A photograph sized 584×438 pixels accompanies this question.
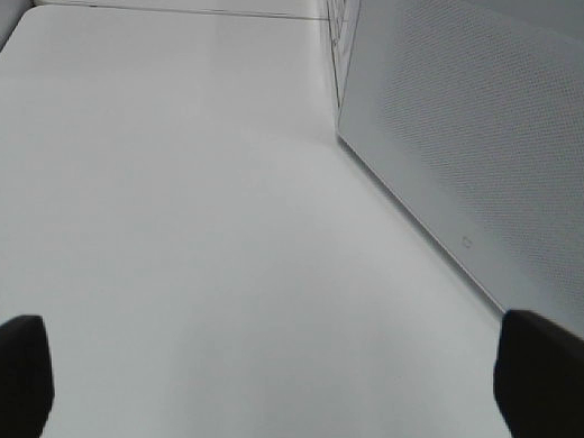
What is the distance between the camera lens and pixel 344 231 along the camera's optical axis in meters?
0.444

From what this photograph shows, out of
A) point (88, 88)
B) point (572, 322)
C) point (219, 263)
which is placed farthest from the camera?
point (88, 88)

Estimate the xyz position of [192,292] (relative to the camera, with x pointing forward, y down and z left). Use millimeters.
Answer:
(398, 53, 72)

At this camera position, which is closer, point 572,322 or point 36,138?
point 572,322

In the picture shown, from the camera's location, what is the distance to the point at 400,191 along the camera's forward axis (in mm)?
465

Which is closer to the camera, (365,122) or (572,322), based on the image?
(572,322)

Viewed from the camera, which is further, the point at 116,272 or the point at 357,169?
the point at 357,169

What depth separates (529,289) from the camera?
371 millimetres

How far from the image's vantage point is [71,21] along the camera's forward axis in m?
0.621

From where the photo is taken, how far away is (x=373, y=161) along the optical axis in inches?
19.17

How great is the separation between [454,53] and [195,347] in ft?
0.842

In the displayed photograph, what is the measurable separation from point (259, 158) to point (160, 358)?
204 millimetres

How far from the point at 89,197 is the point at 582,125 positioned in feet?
1.169

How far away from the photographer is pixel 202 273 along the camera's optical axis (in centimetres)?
40.9

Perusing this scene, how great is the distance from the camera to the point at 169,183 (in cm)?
46.8

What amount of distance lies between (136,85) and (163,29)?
0.339 feet

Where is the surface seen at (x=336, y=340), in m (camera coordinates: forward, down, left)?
(0.379, 0.083, -0.030)

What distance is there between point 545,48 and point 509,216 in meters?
0.110

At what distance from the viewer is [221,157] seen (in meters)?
0.492

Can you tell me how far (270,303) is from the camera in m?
0.395

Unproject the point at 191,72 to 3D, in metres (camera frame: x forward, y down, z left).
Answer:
(0.571, -0.152, 0.104)

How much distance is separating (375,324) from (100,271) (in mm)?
203

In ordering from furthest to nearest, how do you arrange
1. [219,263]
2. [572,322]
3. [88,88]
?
[88,88] → [219,263] → [572,322]
